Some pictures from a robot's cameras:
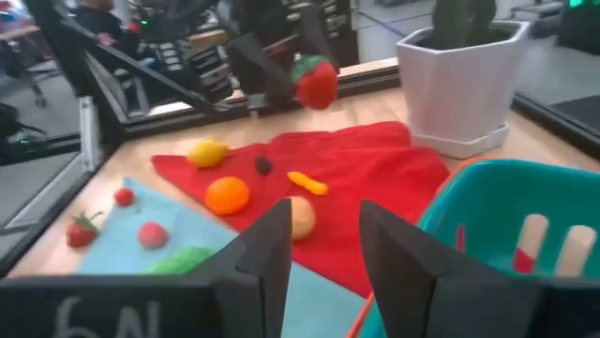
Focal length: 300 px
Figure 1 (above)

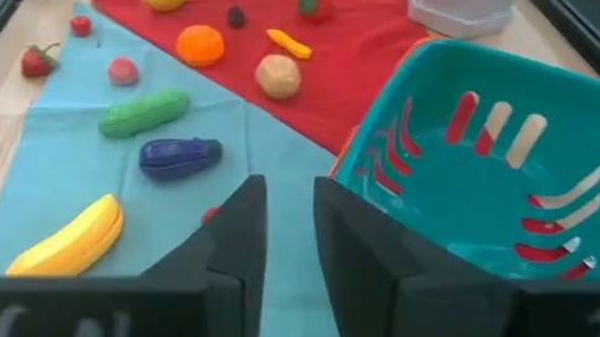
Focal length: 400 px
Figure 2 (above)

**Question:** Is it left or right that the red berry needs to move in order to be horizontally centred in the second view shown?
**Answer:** Right

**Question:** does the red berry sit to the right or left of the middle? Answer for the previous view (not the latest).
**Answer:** Left

